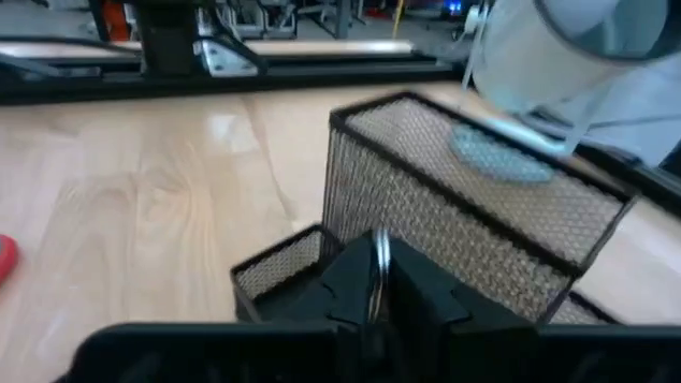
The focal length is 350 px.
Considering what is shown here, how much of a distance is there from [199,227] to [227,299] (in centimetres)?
5.8

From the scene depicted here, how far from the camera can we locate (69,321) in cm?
16.3

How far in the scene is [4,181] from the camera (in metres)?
0.232

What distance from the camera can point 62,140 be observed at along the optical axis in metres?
0.276

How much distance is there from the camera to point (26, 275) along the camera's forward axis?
0.589 ft

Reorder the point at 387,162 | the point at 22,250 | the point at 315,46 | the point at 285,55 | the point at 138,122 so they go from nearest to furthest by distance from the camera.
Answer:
the point at 387,162
the point at 22,250
the point at 138,122
the point at 285,55
the point at 315,46

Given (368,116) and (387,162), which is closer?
(387,162)

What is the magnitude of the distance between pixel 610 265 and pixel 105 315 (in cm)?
30.3

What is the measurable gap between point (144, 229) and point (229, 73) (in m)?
0.210

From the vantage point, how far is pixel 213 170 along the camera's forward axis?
0.266 meters

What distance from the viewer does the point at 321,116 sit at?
35.5cm

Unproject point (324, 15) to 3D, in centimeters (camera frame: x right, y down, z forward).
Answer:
(-16.2, -183.6, 360.5)

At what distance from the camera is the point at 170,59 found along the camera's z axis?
1.123ft

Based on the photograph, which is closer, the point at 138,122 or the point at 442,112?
the point at 442,112

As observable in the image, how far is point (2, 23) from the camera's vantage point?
87.04 inches

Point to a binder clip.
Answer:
(375, 261)

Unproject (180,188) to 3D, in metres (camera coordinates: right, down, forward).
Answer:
(-0.113, -0.002, 0.245)

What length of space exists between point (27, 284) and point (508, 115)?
0.418m
